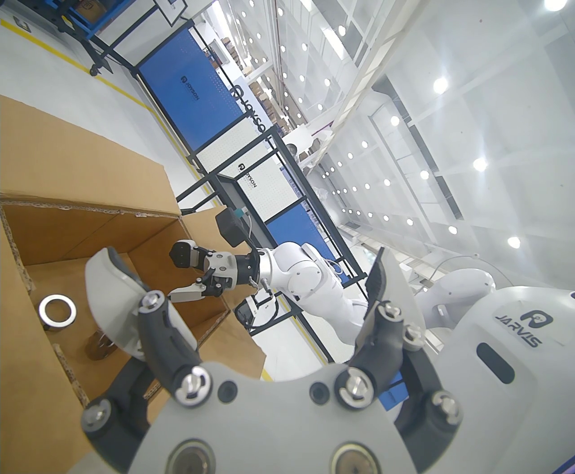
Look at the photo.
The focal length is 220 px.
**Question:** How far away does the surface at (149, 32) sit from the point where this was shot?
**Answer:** Roughly 2493mm from the viewpoint.

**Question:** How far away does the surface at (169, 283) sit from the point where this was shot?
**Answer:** Roughly 465mm from the viewpoint.

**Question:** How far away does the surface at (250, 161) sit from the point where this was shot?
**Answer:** Roughly 3012mm from the viewpoint.

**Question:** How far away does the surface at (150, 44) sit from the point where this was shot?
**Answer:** Roughly 2646mm from the viewpoint.

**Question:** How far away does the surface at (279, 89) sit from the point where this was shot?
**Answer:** Roughly 5394mm from the viewpoint.

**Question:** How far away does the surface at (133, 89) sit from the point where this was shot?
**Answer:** Roughly 2584mm from the viewpoint.

